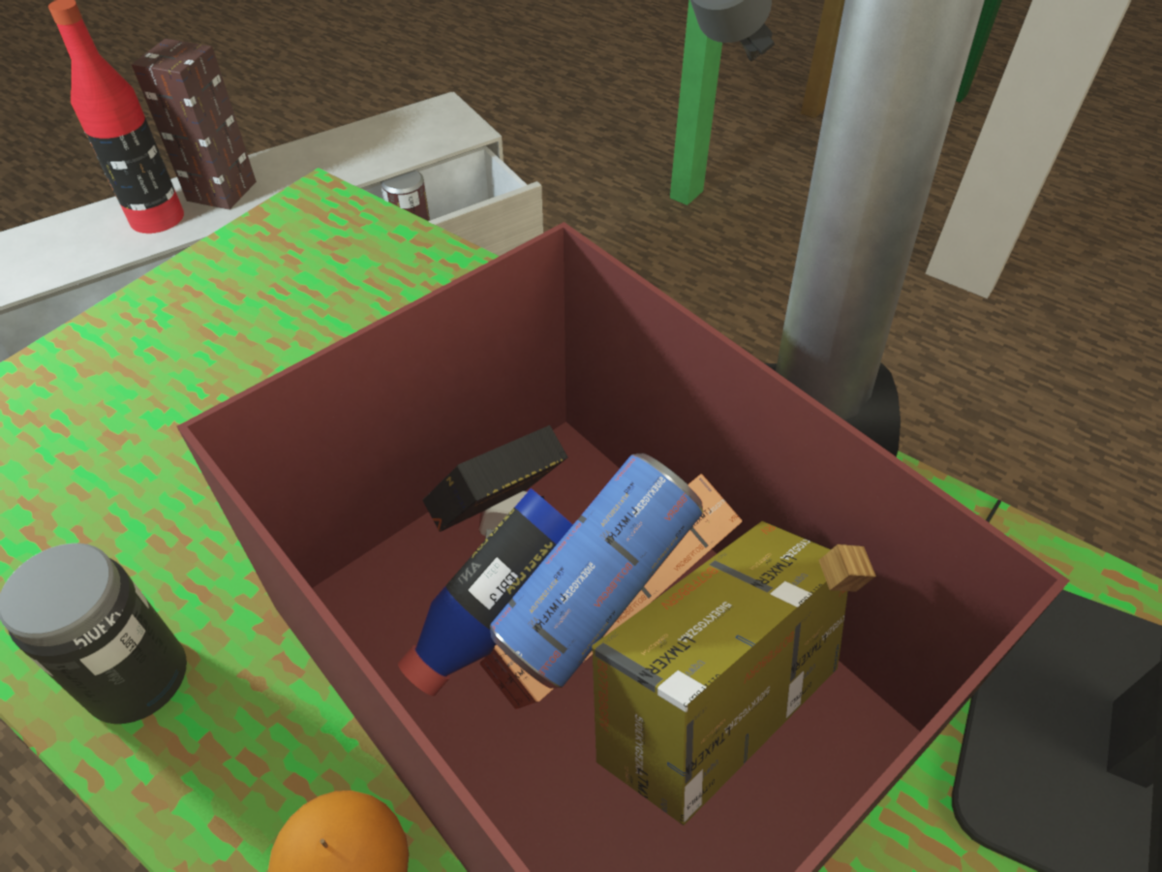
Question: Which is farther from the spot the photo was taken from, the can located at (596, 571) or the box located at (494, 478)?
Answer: box

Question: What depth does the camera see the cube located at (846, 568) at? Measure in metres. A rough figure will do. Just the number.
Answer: 0.50

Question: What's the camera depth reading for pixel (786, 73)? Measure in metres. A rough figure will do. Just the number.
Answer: 2.89

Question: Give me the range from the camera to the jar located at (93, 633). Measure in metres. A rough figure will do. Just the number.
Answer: 0.54

